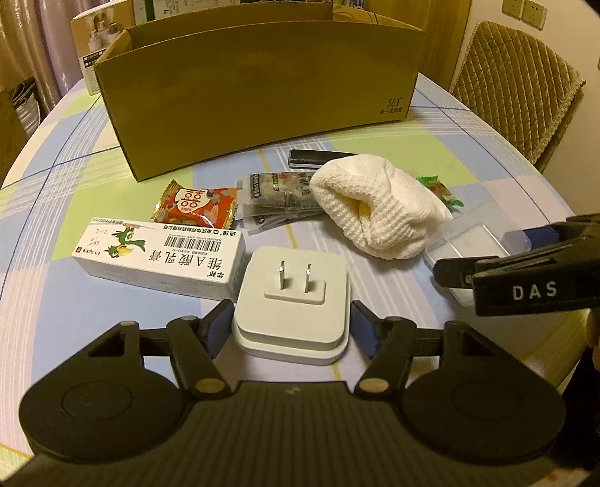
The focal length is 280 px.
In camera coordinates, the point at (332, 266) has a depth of 15.3cm.
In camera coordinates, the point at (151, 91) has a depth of 18.3cm.
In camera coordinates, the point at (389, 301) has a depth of 17.5cm.
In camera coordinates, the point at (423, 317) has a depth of 16.7cm.
